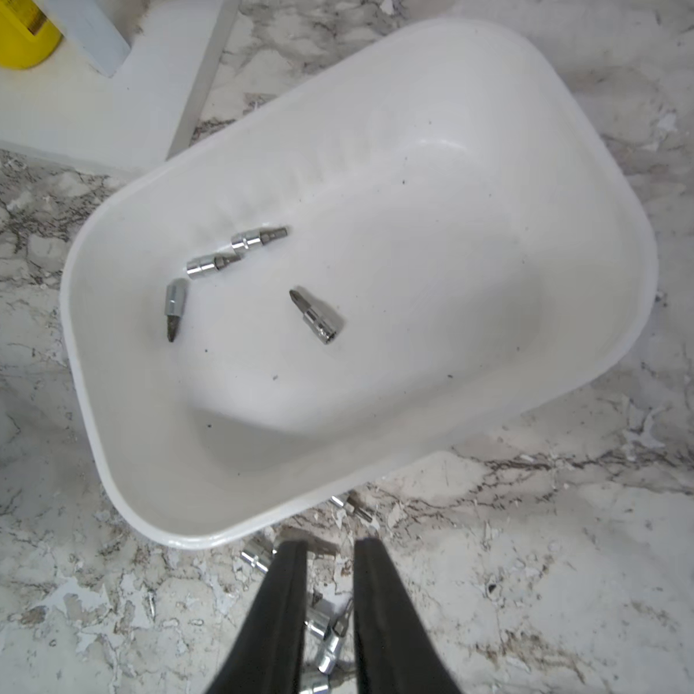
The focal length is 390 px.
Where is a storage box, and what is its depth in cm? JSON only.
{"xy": [454, 240], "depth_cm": 22.2}
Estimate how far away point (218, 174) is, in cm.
20.4
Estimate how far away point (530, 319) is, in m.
0.21
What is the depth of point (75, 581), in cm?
23.5
